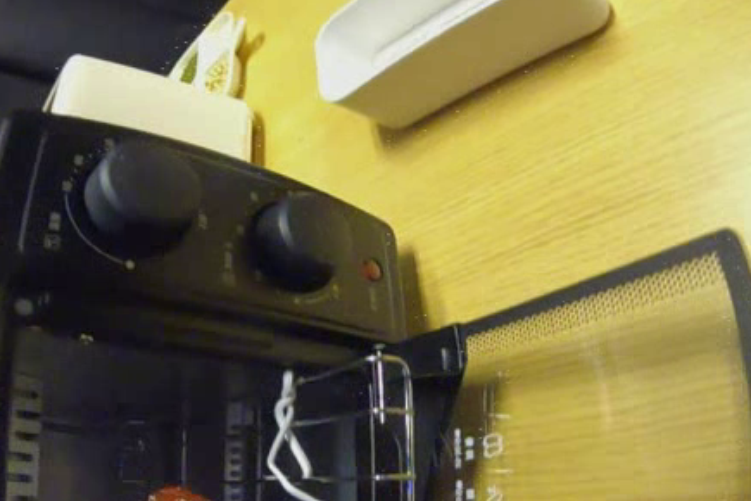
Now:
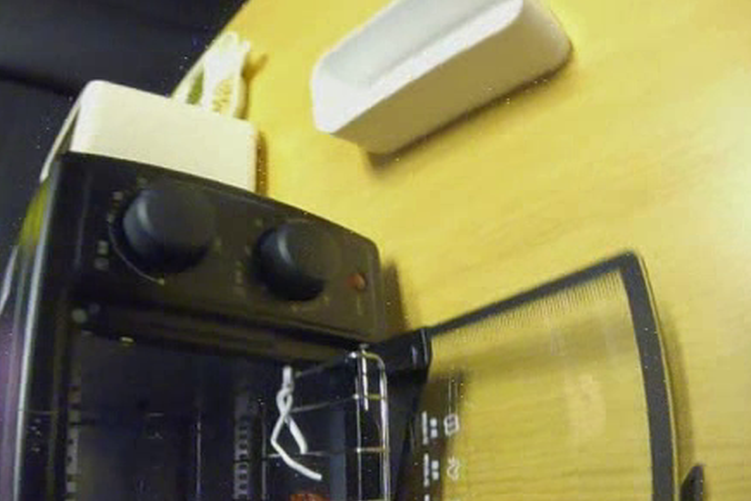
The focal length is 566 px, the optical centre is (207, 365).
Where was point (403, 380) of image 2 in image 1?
[430, 390]
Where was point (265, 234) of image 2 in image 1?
[261, 210]
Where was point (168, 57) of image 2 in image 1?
[160, 46]
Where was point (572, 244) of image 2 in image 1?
[623, 228]
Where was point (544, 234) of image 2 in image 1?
[591, 216]
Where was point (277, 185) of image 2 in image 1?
[275, 165]
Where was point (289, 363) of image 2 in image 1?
[290, 367]
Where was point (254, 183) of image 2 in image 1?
[249, 160]
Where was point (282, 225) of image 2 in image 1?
[282, 199]
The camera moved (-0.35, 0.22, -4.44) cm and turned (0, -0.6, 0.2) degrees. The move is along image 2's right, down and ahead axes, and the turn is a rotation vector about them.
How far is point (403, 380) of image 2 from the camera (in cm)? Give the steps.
Match in image 1: (430, 390)
Lens distortion: too large to triangulate
Estimated depth ≈ 24.3 cm
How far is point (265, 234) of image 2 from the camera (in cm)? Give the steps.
Match in image 1: (261, 210)
Lens distortion: too large to triangulate
Estimated depth ≈ 23.0 cm
